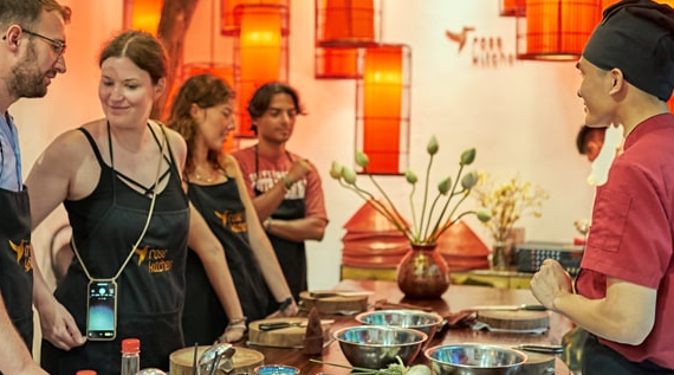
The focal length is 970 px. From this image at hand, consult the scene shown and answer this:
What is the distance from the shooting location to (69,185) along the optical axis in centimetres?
292

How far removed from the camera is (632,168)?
6.39 feet

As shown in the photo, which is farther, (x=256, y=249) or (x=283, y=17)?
(x=283, y=17)

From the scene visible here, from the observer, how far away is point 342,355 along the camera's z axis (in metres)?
2.93

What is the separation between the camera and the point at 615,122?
2.17m

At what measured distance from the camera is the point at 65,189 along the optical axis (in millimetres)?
2908

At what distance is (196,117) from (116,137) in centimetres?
78

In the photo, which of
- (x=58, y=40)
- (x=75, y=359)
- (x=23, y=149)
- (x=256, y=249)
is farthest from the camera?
(x=23, y=149)

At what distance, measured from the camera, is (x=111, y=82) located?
2.94 m

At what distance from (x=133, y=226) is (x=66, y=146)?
0.31 m

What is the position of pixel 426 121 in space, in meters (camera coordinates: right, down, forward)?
(0.64, -0.47, 6.91)

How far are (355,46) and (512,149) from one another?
7.82 ft

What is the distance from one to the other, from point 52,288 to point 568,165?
3433 mm

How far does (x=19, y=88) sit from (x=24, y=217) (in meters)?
0.32

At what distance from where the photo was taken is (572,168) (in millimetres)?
6516

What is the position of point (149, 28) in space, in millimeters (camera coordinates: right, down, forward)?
(-1130, -955, 5909)

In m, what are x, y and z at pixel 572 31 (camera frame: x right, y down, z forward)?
(1.10, -0.73, 4.54)

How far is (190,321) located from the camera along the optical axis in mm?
3720

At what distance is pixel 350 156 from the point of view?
7023 mm

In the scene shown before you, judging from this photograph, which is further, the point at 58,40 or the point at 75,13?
the point at 75,13

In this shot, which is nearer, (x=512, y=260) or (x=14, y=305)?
(x=14, y=305)

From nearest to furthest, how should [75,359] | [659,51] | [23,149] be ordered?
[659,51] < [75,359] < [23,149]

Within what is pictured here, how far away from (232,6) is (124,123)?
2856 millimetres
